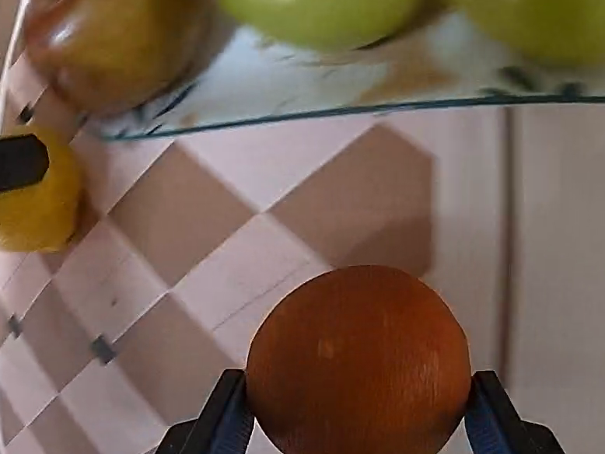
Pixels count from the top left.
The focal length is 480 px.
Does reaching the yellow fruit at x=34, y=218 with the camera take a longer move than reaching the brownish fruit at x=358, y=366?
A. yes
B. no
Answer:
A
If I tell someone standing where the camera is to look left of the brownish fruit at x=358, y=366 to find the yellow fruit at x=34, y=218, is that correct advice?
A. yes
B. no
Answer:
A
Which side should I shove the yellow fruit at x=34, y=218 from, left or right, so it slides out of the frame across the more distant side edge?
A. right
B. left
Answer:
B
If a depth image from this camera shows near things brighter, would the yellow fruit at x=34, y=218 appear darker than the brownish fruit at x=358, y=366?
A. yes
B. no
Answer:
A
